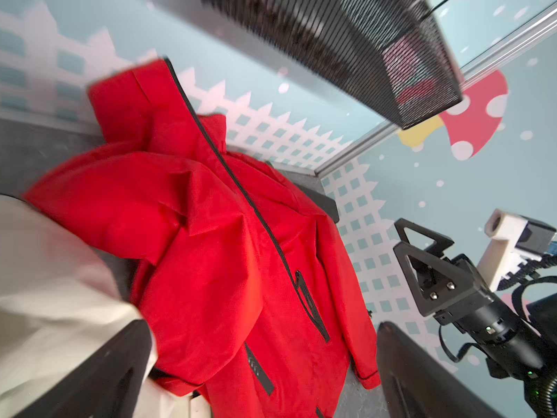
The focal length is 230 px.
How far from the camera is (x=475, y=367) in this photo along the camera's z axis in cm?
59.6

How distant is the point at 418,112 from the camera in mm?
369

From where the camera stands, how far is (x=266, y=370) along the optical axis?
0.41 metres

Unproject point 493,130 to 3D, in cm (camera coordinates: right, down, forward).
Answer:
(49.5, -17.0, 57.7)

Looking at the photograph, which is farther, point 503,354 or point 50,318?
point 503,354

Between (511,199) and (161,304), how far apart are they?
2.371 ft

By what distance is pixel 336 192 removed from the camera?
2.801ft

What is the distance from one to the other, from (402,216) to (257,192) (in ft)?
1.56

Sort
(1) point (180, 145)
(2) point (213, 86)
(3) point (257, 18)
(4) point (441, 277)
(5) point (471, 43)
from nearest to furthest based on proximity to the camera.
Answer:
(3) point (257, 18) → (4) point (441, 277) → (1) point (180, 145) → (2) point (213, 86) → (5) point (471, 43)

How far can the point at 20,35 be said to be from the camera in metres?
0.25

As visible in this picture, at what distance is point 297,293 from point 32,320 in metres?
0.42

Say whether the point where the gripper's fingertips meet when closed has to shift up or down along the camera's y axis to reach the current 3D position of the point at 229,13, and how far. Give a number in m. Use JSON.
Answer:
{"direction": "up", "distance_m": 0.171}

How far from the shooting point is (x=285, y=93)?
0.49 metres

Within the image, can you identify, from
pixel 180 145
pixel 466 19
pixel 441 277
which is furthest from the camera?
pixel 466 19

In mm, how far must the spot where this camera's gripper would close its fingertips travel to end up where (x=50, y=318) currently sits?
137

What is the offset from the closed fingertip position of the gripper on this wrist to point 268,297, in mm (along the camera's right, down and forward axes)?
(-11, 102, 331)

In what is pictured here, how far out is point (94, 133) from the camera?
1.256 feet

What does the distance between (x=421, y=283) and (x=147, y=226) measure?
1.086ft

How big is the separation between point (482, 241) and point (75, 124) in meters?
0.88

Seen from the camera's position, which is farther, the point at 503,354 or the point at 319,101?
the point at 319,101

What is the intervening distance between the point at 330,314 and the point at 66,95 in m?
0.62

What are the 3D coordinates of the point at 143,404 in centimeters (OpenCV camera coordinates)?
(-13.7, 18.4, 23.0)

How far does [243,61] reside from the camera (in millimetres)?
392

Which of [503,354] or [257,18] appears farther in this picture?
[503,354]

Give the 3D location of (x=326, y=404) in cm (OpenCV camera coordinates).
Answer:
(9.2, 35.9, 47.6)

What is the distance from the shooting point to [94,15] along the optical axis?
26.3 centimetres

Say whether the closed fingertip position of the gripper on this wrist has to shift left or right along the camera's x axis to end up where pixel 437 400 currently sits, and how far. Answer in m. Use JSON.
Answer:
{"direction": "right", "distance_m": 0.051}
